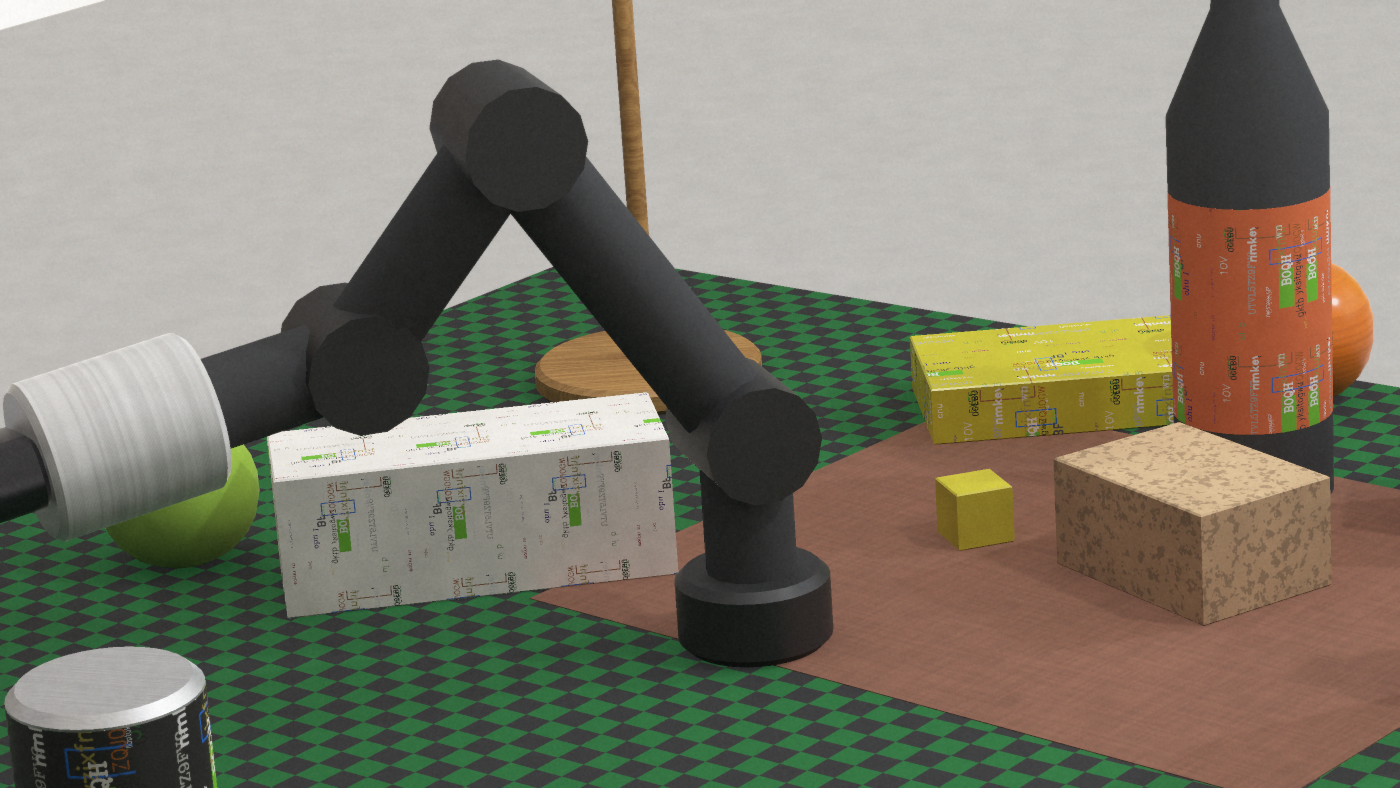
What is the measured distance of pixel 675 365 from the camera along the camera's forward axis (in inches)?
65.11

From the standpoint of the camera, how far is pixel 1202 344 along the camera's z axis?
1.821 m

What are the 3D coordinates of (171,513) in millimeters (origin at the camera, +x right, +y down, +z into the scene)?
(-249, 56, 1823)

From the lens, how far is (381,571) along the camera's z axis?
1787 millimetres

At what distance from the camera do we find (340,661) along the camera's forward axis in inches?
68.27

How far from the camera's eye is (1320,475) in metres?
1.729

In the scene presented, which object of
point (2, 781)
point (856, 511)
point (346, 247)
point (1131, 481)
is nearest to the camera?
point (2, 781)

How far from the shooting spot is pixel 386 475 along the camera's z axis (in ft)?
5.817

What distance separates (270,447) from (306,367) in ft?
0.596

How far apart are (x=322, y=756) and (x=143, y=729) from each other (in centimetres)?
23.3

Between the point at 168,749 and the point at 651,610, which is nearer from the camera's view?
the point at 168,749

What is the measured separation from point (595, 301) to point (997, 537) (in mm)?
277

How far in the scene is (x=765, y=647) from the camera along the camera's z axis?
1688mm

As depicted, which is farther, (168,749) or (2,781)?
(2,781)

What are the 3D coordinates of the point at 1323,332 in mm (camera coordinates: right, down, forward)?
(294, -29, 1825)

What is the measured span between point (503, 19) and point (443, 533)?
5126 millimetres

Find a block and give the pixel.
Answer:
(974, 509)

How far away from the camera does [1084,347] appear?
2002 millimetres
